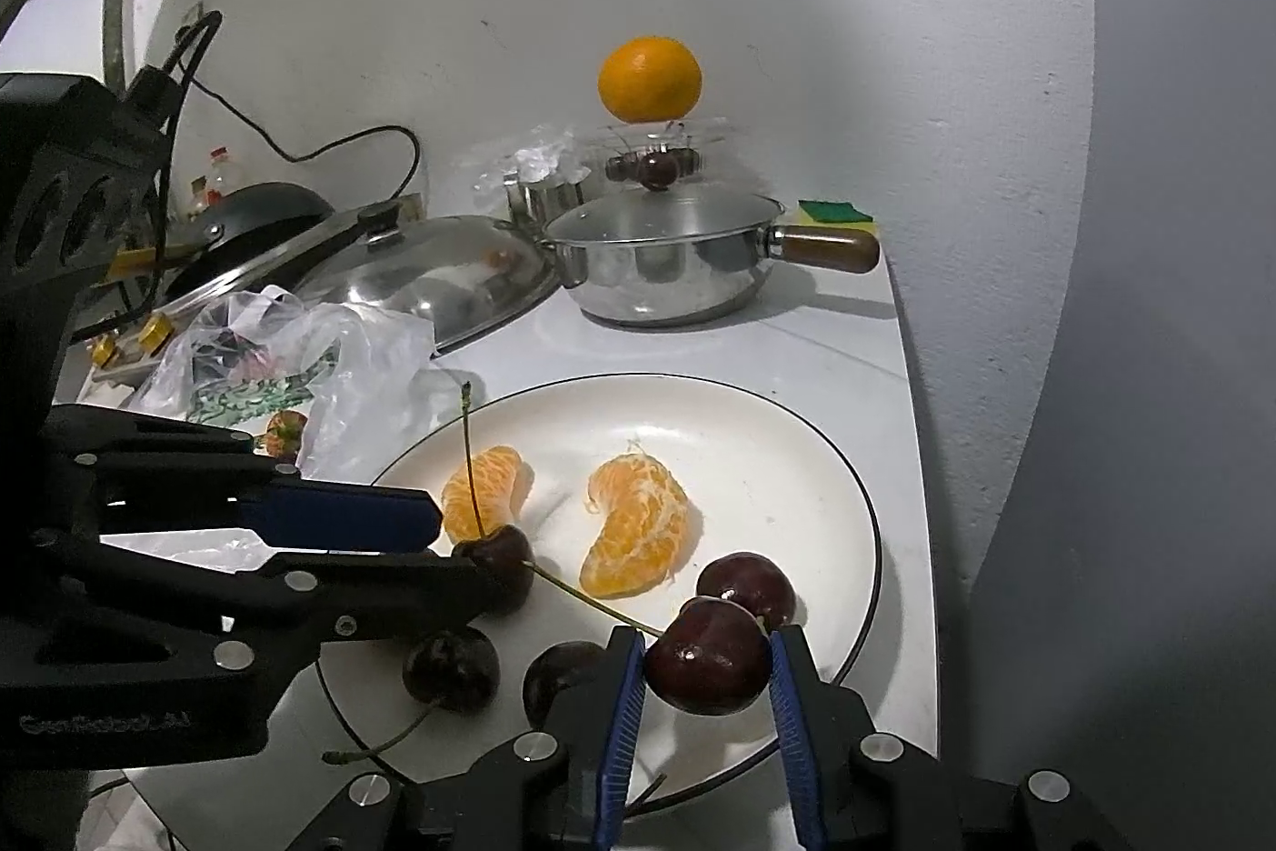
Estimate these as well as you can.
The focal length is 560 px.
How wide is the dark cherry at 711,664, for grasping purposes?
2.4 cm
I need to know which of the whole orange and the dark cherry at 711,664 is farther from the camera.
the whole orange
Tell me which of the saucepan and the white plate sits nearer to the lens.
the white plate
